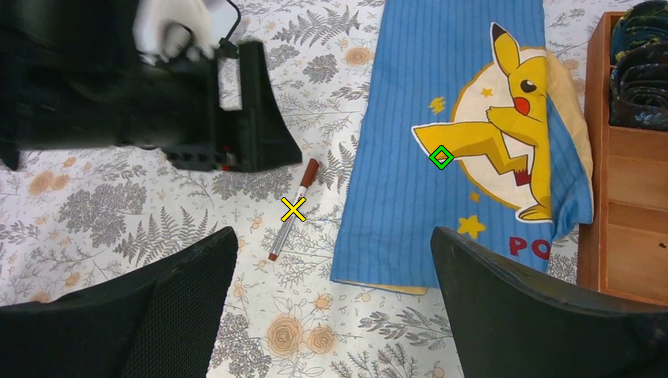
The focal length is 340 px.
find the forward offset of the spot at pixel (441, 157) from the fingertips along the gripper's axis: 21.4 cm
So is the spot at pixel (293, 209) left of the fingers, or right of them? left
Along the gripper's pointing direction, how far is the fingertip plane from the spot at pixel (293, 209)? 17.7 cm
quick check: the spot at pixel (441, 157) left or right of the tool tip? right
